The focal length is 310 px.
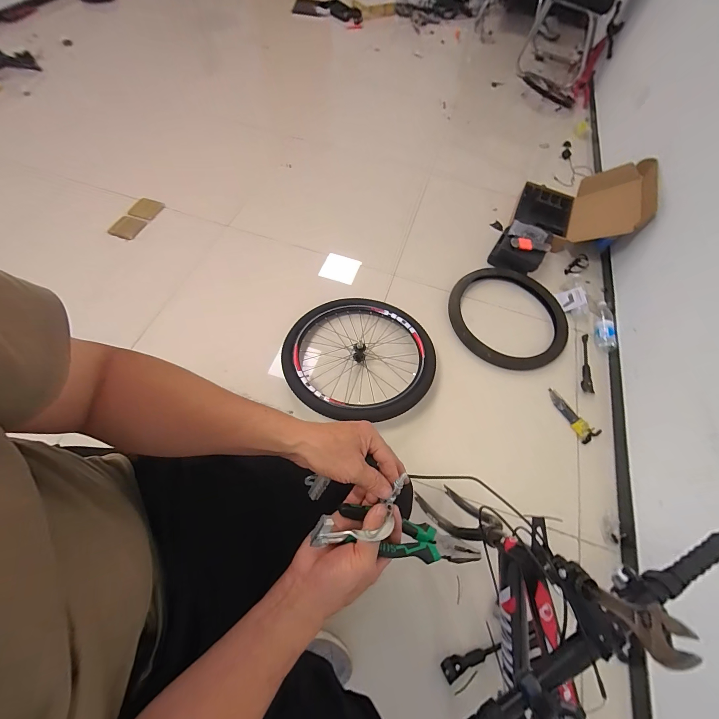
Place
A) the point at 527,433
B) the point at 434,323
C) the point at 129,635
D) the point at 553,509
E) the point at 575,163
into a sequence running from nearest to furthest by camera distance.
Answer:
the point at 129,635 < the point at 553,509 < the point at 527,433 < the point at 434,323 < the point at 575,163

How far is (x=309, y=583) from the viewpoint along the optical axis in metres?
0.325

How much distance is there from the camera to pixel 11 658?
7.09 inches

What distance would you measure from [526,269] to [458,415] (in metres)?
0.735

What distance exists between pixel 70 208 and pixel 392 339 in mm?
1528

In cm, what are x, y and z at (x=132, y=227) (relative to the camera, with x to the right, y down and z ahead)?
(-100.3, -58.2, 137.5)

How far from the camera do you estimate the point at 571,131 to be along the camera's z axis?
1.807m

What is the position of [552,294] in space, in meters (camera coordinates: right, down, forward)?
(0.825, -0.278, 1.332)

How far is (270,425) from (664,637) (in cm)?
45.8

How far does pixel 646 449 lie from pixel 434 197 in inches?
60.00

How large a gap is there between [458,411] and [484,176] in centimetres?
135.6

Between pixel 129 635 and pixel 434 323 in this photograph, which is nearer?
pixel 129 635

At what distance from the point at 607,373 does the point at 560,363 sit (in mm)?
174

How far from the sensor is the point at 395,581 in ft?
2.974

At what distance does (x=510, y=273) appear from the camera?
1333 millimetres

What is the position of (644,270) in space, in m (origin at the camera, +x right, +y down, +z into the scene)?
(1.137, -0.356, 1.241)

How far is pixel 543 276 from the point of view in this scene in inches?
54.57

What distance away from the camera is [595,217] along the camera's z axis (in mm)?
1413

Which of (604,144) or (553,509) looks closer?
(553,509)

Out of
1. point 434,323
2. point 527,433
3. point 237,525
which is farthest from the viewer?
point 434,323

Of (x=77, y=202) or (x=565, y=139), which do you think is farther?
(x=565, y=139)

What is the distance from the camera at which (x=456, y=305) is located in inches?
50.55

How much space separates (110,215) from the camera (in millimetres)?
1409
